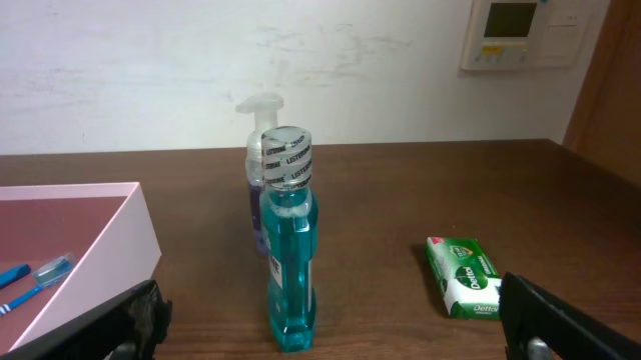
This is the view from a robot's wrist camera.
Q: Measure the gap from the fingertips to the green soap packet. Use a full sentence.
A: The distance from the fingertips to the green soap packet is 24.2 centimeters.
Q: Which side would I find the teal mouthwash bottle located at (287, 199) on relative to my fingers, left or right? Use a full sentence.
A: Aligning the TCP with the teal mouthwash bottle located at (287, 199) requires a shift to the left.
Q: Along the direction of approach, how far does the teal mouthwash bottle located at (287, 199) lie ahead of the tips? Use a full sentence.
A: The along-axis distance from the fingertips to the teal mouthwash bottle located at (287, 199) works out to 10.8 centimeters.
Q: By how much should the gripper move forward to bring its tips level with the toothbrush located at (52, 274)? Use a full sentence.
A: Depth-wise, along the approach, the toothbrush located at (52, 274) lies in front of the fingers by 17.4 centimeters.
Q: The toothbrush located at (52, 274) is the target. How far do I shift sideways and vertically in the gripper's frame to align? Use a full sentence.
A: The in-plane displacement from the gripper axis to the toothbrush located at (52, 274) amounts to 26.1 centimeters left and 14.5 centimeters down.
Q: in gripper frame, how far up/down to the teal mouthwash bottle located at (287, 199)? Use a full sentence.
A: The up/down move of the end effector in its own frame that lines it up with the teal mouthwash bottle located at (287, 199) is 2.5 centimeters down.
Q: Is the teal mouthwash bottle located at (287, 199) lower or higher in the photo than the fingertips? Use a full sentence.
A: The teal mouthwash bottle located at (287, 199) is higher in the photo.
